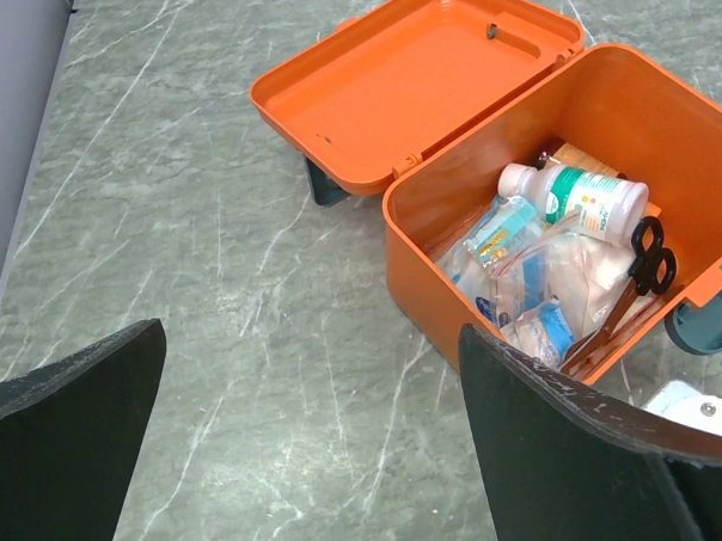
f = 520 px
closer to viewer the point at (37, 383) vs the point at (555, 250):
The point at (37, 383).
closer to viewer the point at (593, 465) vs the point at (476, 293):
The point at (593, 465).
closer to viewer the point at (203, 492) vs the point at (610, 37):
The point at (203, 492).
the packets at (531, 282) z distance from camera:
0.34 metres.
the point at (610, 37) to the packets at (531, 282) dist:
0.34 metres.
